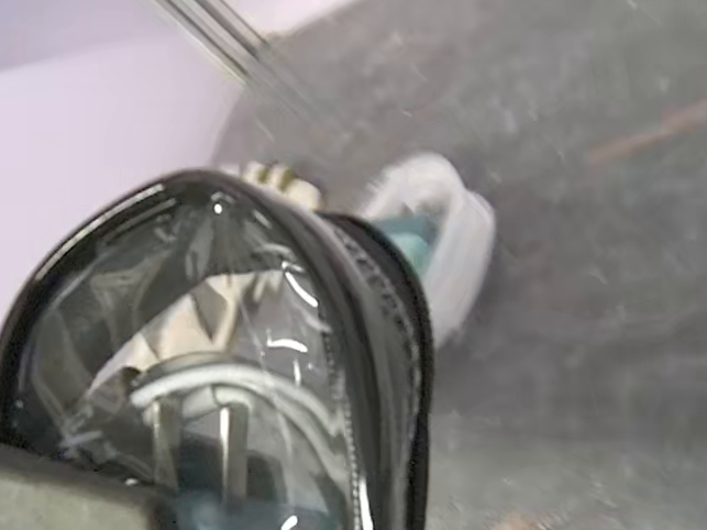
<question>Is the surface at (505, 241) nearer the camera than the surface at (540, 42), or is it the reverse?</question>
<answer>the surface at (505, 241)</answer>
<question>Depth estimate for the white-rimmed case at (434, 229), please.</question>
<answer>35.8 cm</answer>
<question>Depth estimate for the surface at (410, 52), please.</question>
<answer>52.5 cm</answer>
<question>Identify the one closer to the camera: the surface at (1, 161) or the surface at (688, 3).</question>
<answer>the surface at (688, 3)</answer>
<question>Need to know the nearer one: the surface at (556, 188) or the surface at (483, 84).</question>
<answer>the surface at (556, 188)</answer>
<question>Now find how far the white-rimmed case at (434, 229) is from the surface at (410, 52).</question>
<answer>20.2 cm</answer>
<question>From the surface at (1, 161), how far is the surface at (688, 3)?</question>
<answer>50.8 cm</answer>
